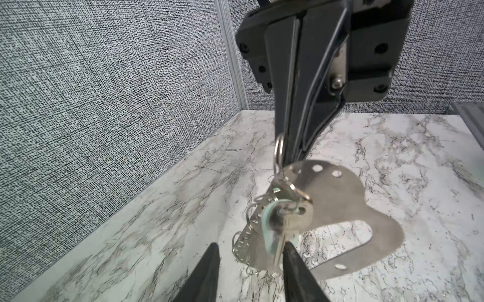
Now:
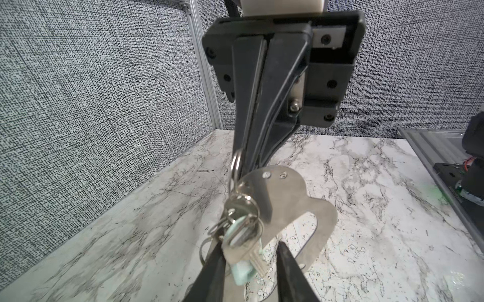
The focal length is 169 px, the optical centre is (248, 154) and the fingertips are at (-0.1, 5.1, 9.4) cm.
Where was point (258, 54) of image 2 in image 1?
[291, 36]
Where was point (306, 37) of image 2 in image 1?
[344, 2]
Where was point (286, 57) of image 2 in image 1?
[323, 30]
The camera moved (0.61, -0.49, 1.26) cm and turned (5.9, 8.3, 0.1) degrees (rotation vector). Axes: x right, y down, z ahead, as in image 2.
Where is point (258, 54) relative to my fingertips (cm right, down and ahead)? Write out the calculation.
In image 1: (291, 36)
Lens distortion: small
Without the rotation = (291, 36) rotated by (-5.9, -8.3, -0.1) degrees = (264, 63)
Disparity in y = 63 − 54 = 9 px, too small to triangulate
Depth by eye ≈ 9.6 cm
Right of the camera ≈ 0.5 cm
Down from the camera ≈ -5.3 cm
Offset = (right, down, depth) − fingertips = (0.5, -5.3, 9.6) − (-0.1, 5.1, 9.4) = (0.6, -10.4, 0.2) cm
Between the fingers? no
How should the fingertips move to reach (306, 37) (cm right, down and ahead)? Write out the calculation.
In image 1: (344, 2)
Lens distortion: small
Without the rotation = (344, 2) rotated by (-5.9, -8.3, -0.1) degrees = (308, 39)
Disparity in x = 308 − 306 = 2 px, too small to triangulate
Depth by eye ≈ 9.2 cm
Right of the camera ≈ 3.1 cm
Down from the camera ≈ -6.0 cm
Offset = (right, down, depth) − fingertips = (3.1, -6.0, 9.2) − (-0.1, 5.1, 9.4) = (3.2, -11.1, -0.2) cm
Between the fingers? no
